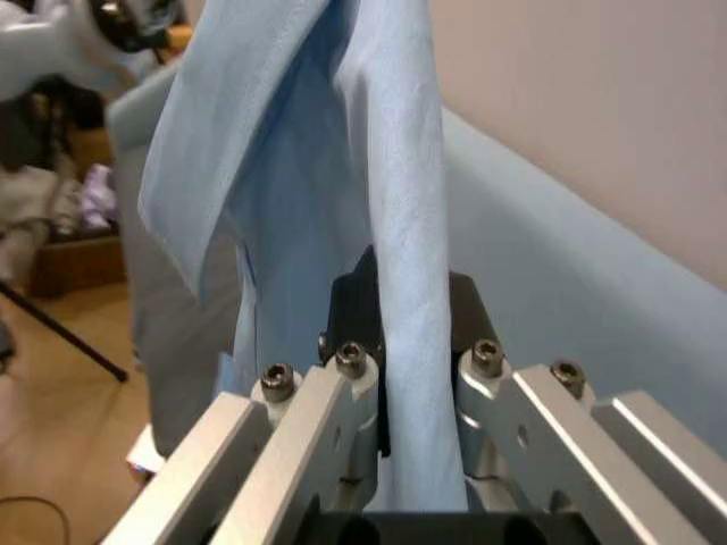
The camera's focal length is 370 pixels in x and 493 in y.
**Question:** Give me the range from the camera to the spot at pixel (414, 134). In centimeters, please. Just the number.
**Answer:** 10.9

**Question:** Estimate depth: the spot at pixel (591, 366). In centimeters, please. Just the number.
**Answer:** 56.8

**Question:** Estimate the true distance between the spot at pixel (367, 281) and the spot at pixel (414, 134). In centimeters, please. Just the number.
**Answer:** 3.7

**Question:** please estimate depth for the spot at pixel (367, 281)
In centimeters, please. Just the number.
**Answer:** 12.1

